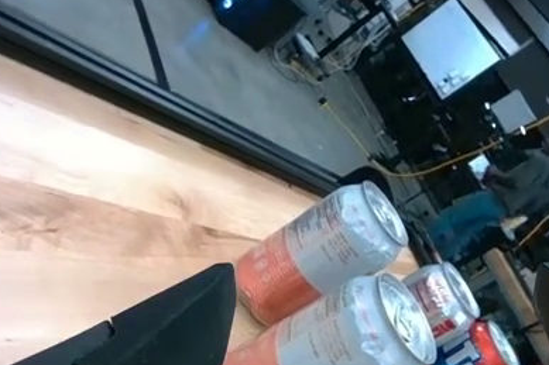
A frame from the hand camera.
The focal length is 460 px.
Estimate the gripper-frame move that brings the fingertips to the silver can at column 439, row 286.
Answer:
Right: 6.7 centimetres, down: 13.6 centimetres, forward: 23.4 centimetres.
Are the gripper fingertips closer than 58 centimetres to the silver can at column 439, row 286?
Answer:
Yes.
